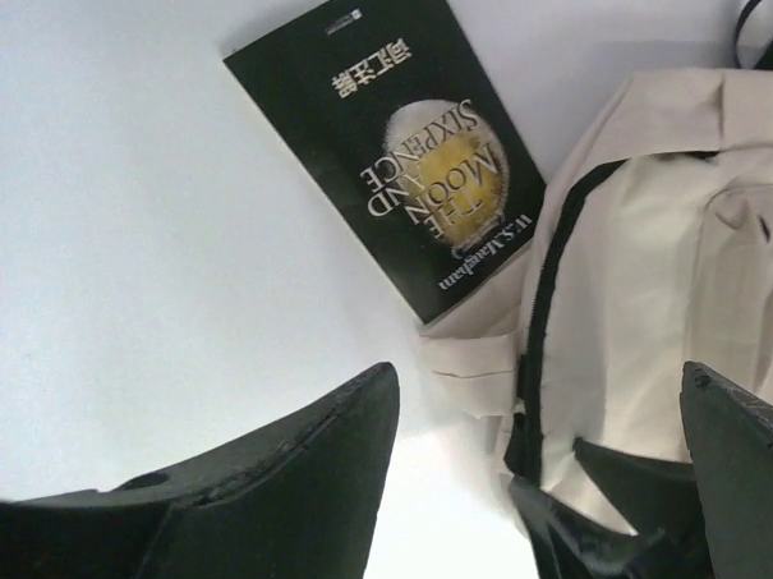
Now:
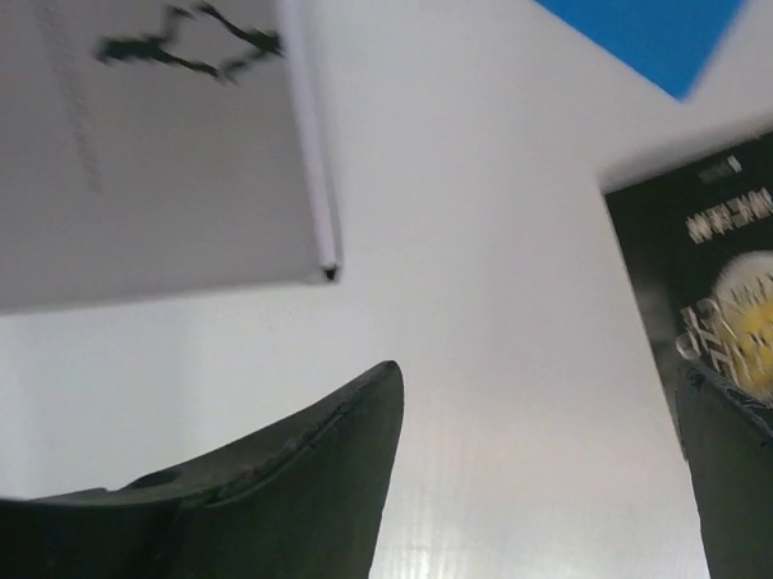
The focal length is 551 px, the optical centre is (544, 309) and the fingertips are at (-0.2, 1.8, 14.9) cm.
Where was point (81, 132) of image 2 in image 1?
out of view
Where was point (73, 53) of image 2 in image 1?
out of view
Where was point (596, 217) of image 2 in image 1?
[229, 89]
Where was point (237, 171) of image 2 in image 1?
out of view
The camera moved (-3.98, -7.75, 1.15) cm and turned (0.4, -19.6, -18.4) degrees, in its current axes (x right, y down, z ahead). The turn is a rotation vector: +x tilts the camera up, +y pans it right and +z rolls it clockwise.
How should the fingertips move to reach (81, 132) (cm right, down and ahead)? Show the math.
Match in image 1: out of view, so can't triangulate
Depth by eye ≈ 18.8 cm
Right of the camera ≈ -16.0 cm
Down from the camera ≈ -6.1 cm
From the fingertips = (right, down, depth) - fingertips = (-16.0, -6.1, 18.8) - (-0.2, 1.8, 14.9) = (-15.8, -7.9, 3.9) cm
Between the fingers? no
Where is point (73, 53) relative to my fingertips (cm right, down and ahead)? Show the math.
Match in image 1: out of view, so can't triangulate
Depth by eye ≈ 18.2 cm
Right of the camera ≈ -15.7 cm
Down from the camera ≈ -8.6 cm
From the fingertips = (right, down, depth) - fingertips = (-15.7, -8.6, 18.2) - (-0.2, 1.8, 14.9) = (-15.5, -10.4, 3.3) cm
Between the fingers? no
